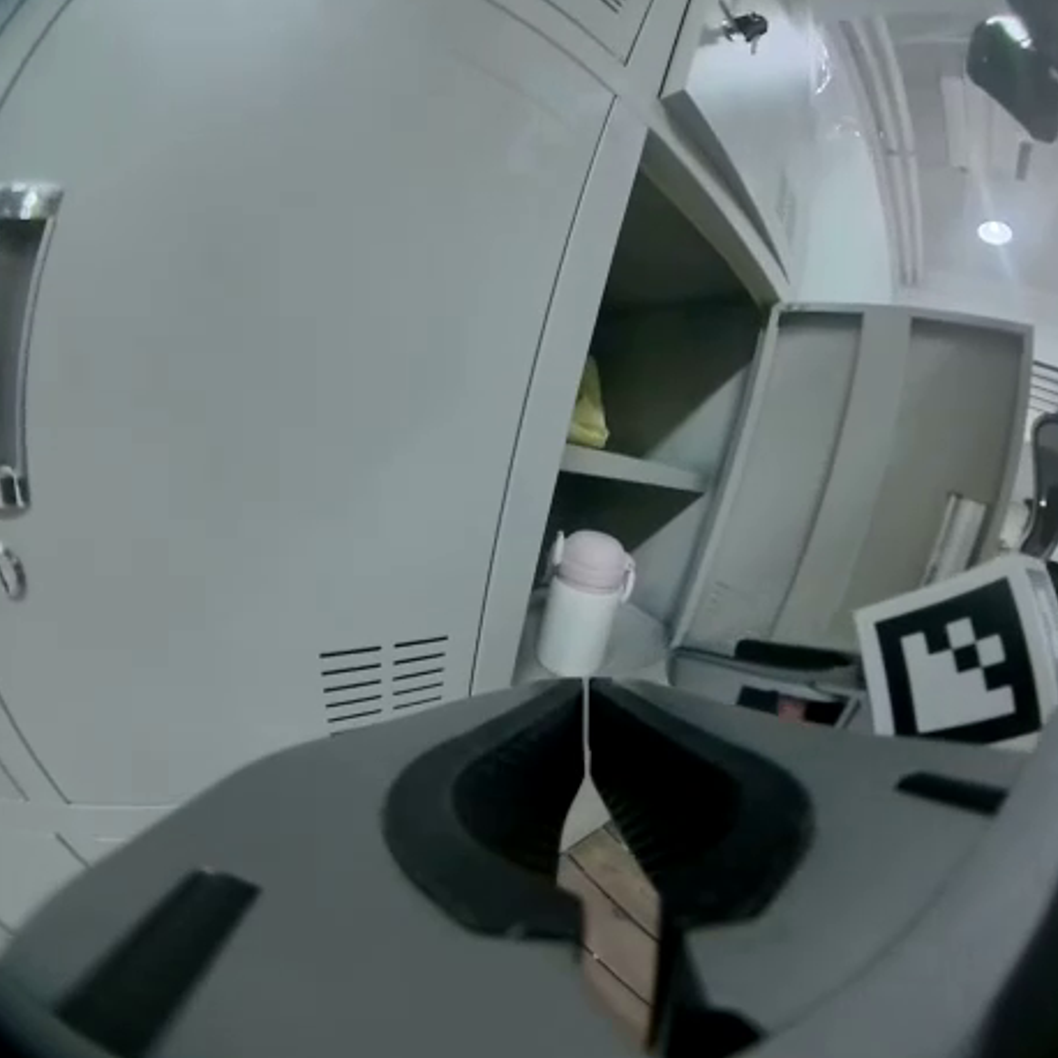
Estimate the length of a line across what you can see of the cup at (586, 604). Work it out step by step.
Actual size ≈ 6.1 cm
Edge pixels: (546, 599), (614, 609)
Size in the image = √((614 - 546)² + (609 - 599)²) = 69 px
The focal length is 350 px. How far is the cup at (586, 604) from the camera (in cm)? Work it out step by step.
Depth = focal length · actual size / size in the image = 350 · 6.1 / 69 = 30.9 cm
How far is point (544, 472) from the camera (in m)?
0.181
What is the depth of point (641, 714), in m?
0.082
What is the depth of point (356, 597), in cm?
13.3
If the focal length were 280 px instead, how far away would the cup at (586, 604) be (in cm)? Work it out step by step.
Depth = focal length · actual size / size in the image = 280 · 6.1 / 69 = 24.8 cm
